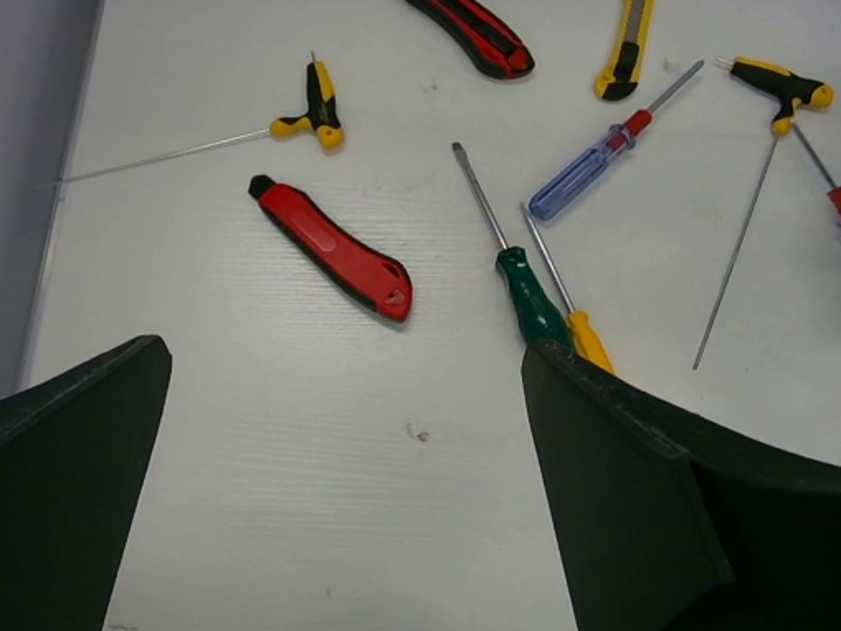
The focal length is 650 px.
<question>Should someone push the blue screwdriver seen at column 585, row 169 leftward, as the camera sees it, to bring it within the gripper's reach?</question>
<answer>yes</answer>
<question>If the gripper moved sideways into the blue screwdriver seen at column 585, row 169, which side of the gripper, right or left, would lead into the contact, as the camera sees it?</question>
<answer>right</answer>
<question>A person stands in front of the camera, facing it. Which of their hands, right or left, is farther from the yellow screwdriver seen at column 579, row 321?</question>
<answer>right</answer>
